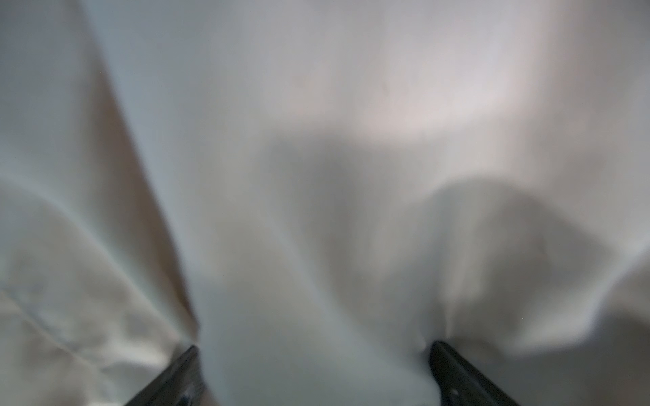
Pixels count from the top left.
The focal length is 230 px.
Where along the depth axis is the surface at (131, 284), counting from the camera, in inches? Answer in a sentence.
Seen from the camera, the surface at (131, 284) lies at a depth of 3.9 in.
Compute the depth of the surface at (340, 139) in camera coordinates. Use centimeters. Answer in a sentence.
The camera is separated from the surface at (340, 139) by 8.5 cm.
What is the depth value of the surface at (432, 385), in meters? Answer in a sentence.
The surface at (432, 385) is at a depth of 0.092 m.
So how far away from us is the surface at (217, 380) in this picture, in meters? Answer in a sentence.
Looking through the camera, the surface at (217, 380) is about 0.105 m away.
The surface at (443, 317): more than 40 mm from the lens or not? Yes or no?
Yes.
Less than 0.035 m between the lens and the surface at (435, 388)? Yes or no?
No.
